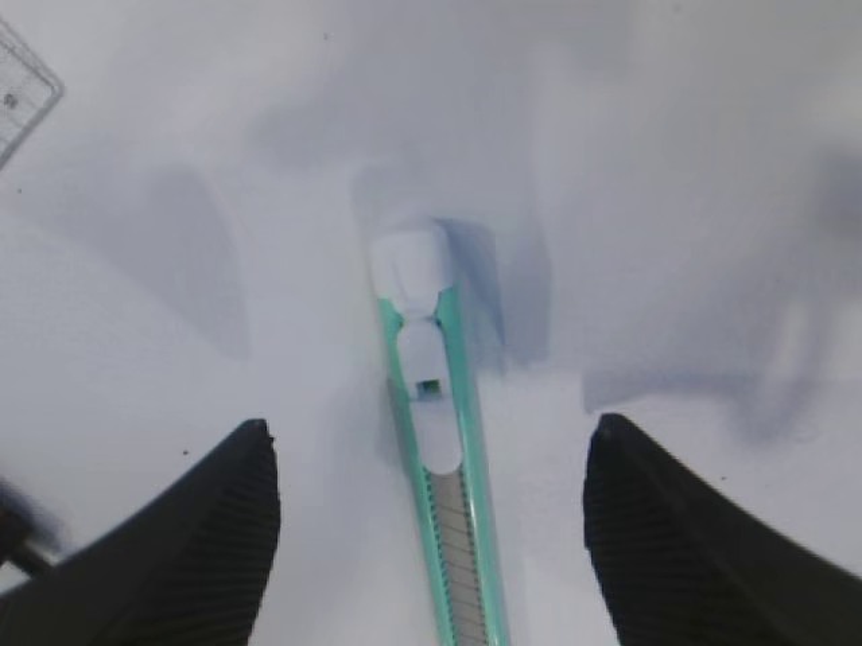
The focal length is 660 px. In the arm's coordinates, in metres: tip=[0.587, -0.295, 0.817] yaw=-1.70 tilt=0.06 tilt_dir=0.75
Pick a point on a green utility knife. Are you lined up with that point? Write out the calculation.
Green utility knife: pixel (435, 407)
Spot straight below the gripper: (428, 408)
Offset right in the image ≈ 0.002 m
Offset up in the image ≈ 0.000 m
Image right, in the arm's axes = (cos(yaw), sin(yaw)) = (cos(-1.70), sin(-1.70)) = (-0.129, -0.992)
Image up, in the arm's axes = (-sin(yaw), cos(yaw)) = (0.992, -0.129)
Move = offset right * image right + offset up * image up = 0.002 * (-0.129, -0.992) + 0.000 * (0.992, -0.129) = (0.000, -0.002) m
Goal = tip + move = (0.587, -0.295) + (0.000, -0.002) = (0.587, -0.297) m
Distance to move = sqrt(0.000^2 + (-0.002)^2) = 0.002 m
Lined up (within 0.02 m)? 0.002 < 0.02, so yes
